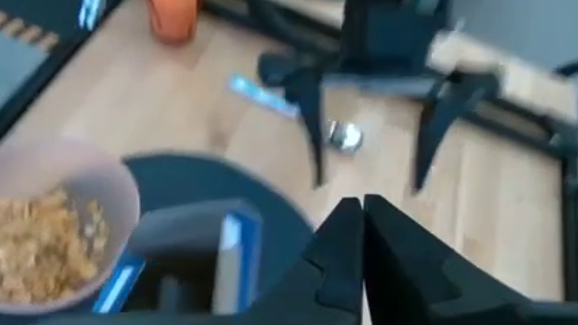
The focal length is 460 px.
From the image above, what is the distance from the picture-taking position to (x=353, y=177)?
2.002ft

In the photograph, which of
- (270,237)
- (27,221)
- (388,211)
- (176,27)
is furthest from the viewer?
(176,27)

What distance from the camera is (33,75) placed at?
57.8cm

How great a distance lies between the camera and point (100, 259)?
475 mm

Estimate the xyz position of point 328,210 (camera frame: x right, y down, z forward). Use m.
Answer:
(0.050, 0.059, 0.578)

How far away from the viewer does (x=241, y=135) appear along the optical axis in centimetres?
60.5

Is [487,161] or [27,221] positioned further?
[487,161]

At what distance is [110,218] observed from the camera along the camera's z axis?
1.598 feet

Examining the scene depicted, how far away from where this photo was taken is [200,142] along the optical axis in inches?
23.06

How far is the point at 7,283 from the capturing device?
1.385 feet

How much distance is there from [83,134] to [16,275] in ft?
0.623

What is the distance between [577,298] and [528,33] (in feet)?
6.974

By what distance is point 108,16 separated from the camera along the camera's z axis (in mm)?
658

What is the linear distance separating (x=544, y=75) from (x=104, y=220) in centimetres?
75.3

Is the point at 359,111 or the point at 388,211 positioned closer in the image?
the point at 388,211

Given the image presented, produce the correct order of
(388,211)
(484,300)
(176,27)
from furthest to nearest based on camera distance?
(176,27) > (388,211) > (484,300)

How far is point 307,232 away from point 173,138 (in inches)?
8.02

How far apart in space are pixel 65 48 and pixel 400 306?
64.3 centimetres

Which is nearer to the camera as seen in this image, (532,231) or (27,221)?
(27,221)

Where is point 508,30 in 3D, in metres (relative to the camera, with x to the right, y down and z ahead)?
(1.129, -0.680, 2.291)

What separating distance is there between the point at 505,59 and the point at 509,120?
0.470 feet

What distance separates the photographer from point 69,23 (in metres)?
0.635

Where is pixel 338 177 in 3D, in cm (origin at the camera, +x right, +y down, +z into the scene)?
(6.5, 2.0, 60.6)
